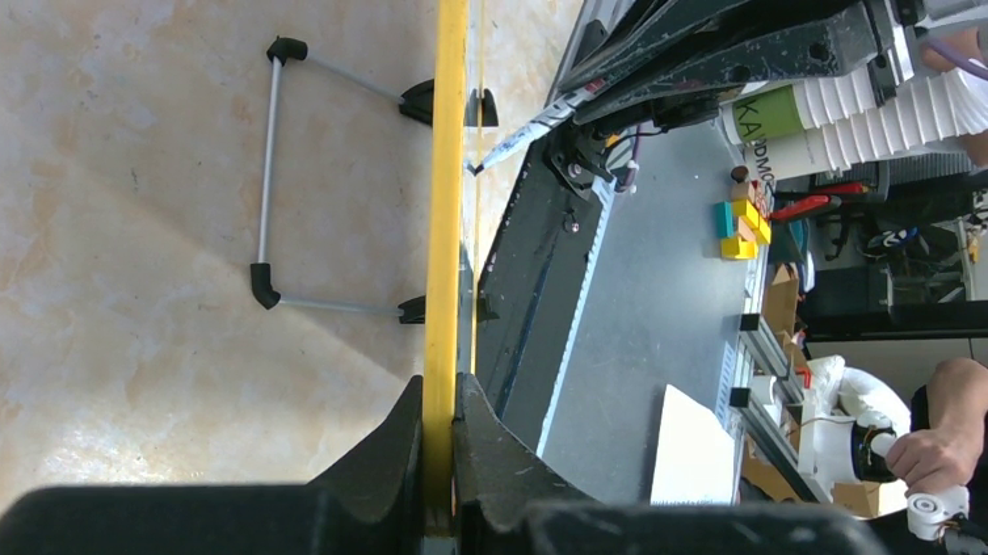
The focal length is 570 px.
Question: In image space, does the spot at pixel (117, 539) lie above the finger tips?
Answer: No.

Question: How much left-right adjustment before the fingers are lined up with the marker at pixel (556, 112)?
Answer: Something like 57 mm to the right.

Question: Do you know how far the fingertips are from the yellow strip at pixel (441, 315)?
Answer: Something like 41 mm.

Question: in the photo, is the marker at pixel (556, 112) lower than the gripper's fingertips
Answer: No.

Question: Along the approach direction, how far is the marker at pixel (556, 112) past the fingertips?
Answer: Roughly 177 mm.

